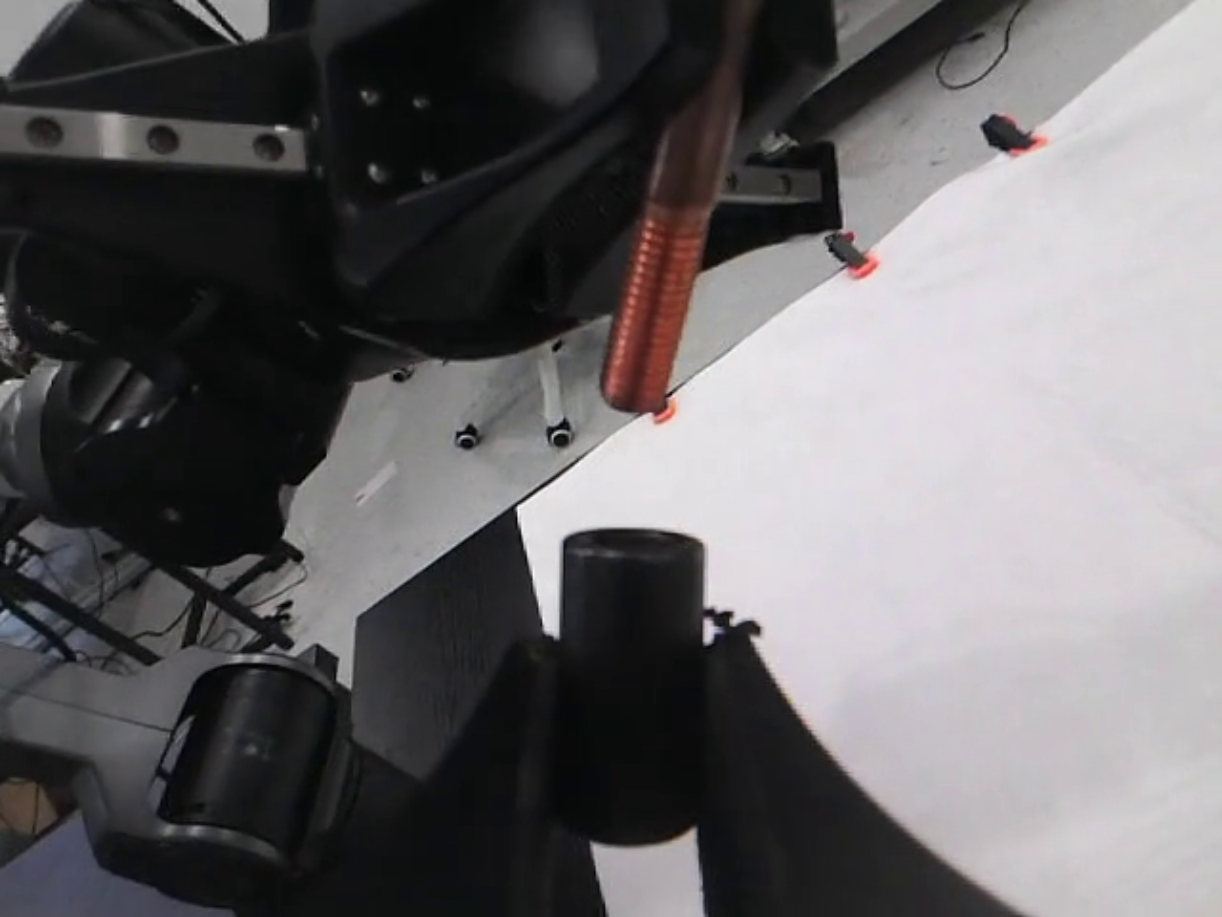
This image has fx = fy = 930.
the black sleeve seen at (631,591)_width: 16 millimetres.
